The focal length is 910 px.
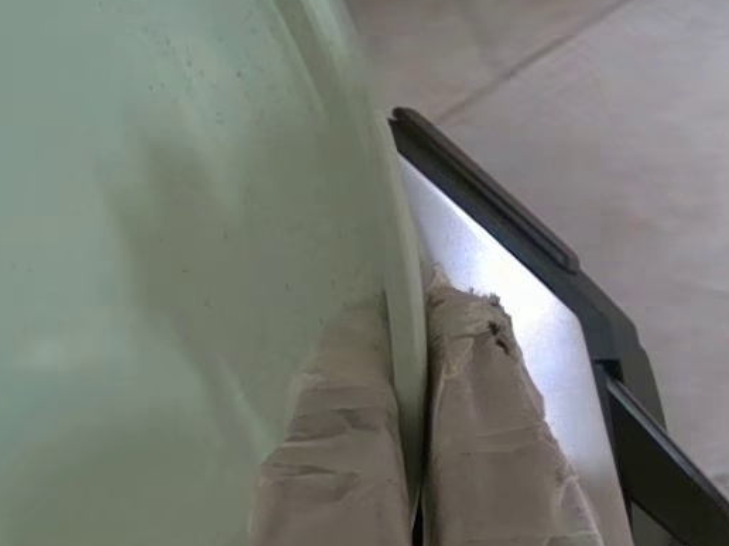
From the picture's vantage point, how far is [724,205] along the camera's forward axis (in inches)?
24.69

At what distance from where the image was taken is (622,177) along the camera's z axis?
2.135 ft

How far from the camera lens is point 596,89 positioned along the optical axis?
2.133 feet

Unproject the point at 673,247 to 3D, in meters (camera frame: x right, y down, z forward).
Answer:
(0.216, -0.016, 0.644)

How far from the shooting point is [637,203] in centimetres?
65.0

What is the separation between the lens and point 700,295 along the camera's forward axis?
2.104ft

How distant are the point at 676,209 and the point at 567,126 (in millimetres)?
96

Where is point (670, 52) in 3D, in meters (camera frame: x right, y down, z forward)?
(0.204, -0.145, 0.628)

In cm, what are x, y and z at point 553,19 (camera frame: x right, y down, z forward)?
(13.1, -17.5, 65.6)

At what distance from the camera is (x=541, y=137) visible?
670mm

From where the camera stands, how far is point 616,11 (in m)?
0.638

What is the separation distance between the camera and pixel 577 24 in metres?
0.649

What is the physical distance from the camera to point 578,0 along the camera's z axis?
64.7 centimetres
